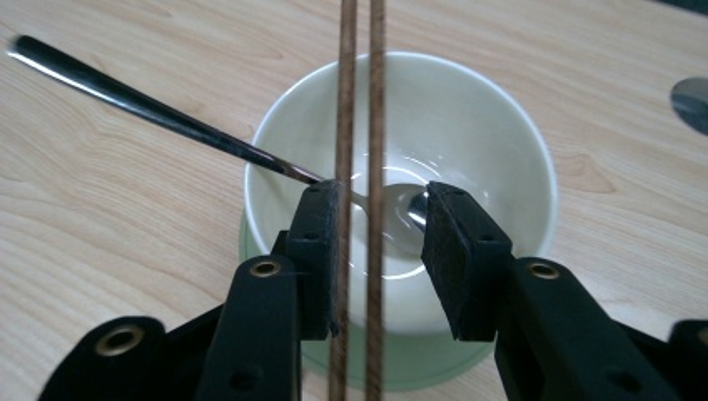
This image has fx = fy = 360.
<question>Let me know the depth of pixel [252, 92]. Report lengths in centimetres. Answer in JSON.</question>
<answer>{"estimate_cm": 25}</answer>
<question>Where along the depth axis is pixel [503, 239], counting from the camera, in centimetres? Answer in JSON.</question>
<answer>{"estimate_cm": 7}</answer>
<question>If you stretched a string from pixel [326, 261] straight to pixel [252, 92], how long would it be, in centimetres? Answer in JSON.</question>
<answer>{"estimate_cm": 20}</answer>
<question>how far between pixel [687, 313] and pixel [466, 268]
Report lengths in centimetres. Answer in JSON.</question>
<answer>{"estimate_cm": 19}</answer>
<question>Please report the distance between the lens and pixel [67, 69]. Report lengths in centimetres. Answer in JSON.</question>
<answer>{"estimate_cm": 11}</answer>
